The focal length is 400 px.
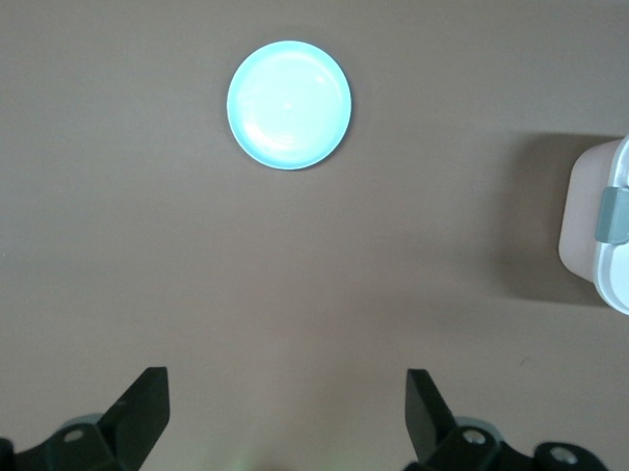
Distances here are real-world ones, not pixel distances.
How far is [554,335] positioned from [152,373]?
668 millimetres

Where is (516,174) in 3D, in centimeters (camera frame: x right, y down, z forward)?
(30.5, -9.3, 60.8)

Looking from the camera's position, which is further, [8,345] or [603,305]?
[8,345]

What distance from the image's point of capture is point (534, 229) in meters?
0.617

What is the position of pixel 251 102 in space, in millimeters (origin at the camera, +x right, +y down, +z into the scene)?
(-96, -201, 608)

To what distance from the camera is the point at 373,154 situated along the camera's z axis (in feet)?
2.022

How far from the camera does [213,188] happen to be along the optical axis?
63.7 centimetres

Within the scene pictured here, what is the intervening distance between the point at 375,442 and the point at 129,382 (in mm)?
436

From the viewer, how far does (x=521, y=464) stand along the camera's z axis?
102 millimetres

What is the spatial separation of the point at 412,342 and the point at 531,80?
43.6 centimetres

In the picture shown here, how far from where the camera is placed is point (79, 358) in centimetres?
68.9

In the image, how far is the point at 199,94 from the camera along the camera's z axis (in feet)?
2.030

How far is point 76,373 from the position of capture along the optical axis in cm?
69.3

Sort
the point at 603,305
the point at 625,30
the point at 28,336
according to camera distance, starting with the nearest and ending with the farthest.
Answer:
the point at 625,30 → the point at 603,305 → the point at 28,336

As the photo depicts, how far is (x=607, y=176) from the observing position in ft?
1.588

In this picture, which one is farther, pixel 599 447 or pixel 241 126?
pixel 599 447

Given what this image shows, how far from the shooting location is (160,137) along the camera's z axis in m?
0.631

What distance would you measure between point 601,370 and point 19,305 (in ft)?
3.191

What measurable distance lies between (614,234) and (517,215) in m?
0.162

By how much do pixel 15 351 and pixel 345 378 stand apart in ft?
1.896

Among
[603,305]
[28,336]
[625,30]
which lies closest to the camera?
[625,30]

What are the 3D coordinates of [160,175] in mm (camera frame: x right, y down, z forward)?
(-245, -96, 639)
